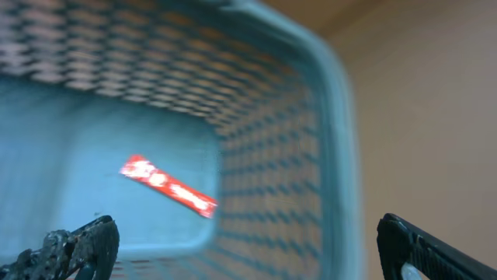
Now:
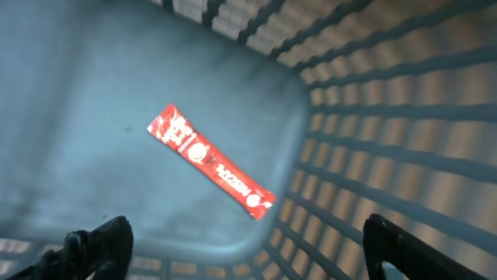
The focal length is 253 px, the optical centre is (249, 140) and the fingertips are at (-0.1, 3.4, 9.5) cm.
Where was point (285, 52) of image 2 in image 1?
[195, 109]
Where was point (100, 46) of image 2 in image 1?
[83, 128]
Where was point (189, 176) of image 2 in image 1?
[155, 197]
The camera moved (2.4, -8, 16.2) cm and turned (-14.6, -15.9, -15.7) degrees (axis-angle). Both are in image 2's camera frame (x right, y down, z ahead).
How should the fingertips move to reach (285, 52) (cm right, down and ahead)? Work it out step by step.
Same point in image 1: (195, 109)
Lens distortion: small
Corrected for the turn = (195, 109) rotated by (14.6, 15.9, 15.7) degrees = (284, 37)
Disparity in y = 37 - 52 = -15 px
Pixels from centre = 37 - 140 = -103 px
Depth = (focal length * move down - pixels from centre * move ahead) / disparity = (253 * (-8) - (-103) * 16.2) / (-15) = (-2024 - (-1668.6)) / (-15) = -355.4 / (-15) = 23.7 cm
Right of the camera = (x - centre x) * depth / focal length = (285 - 249) * 23.7 / 253 = 3.4 cm
Down from the camera = (y - centre y) * depth / focal length = (52 - 140) * 23.7 / 253 = -8.2 cm
From the fingertips = (right, down, depth) - fingertips = (3.4, -8.2, 23.7) - (-0.1, 3.4, 9.5) = (3.5, -11.6, 14.2) cm
Would the fingertips close on that exact spot? no
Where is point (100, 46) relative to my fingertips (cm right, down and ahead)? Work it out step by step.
Same point in image 1: (83, 128)
Lens distortion: small
Corrected for the turn = (83, 128) rotated by (14.6, 15.9, 15.7) degrees = (179, 34)
Disparity in x = 179 - 100 = 79 px
Pixels from centre = 179 - 249 = -70 px
Depth = (focal length * move right - pixels from centre * move ahead) / disparity = (253 * 2.4 - (-70) * 16.2) / 79 = (607.2 - (-1134)) / 79 = 1741.2 / 79 = 22.0 cm
Right of the camera ~ -13.1 cm
Down from the camera ~ -8.3 cm
From the fingertips = (right, down, depth) - fingertips = (-13.1, -8.3, 22.0) - (-0.1, 3.4, 9.5) = (-13.0, -11.7, 12.5) cm
Would the fingertips close on that exact spot? no
